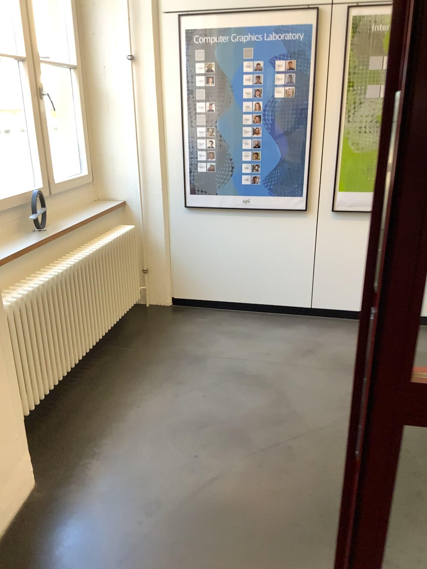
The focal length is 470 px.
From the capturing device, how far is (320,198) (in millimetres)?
3395

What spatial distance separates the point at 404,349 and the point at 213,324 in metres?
2.82

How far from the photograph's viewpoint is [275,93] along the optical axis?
3.20 m

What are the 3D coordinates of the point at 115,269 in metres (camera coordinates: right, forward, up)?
(-0.68, 3.31, 0.07)

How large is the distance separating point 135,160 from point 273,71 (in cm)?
118

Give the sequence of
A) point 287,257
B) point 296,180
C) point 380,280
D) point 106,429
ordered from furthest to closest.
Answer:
1. point 287,257
2. point 296,180
3. point 106,429
4. point 380,280

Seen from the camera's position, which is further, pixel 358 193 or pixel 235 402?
pixel 358 193

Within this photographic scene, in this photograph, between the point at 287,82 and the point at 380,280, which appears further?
the point at 287,82

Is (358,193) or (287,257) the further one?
(287,257)

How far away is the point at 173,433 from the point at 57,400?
2.39 ft

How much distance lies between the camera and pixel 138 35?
3.24 m

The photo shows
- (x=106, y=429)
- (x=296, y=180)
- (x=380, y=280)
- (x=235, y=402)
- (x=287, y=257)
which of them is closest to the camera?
(x=380, y=280)

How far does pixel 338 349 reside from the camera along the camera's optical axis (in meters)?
3.24

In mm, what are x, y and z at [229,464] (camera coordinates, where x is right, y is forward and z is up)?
(76, 2180, -859)

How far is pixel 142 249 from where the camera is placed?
3.80 metres

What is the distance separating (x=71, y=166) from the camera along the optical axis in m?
3.33

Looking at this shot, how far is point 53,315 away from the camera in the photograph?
2.48 meters

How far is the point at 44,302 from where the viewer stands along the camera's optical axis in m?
2.38

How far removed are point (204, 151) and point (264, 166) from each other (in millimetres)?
453

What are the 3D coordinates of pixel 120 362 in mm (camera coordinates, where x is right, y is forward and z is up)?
(-598, 3057, -544)

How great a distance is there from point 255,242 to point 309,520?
2.13m

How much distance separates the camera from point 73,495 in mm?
2002

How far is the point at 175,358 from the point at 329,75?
2.12 m
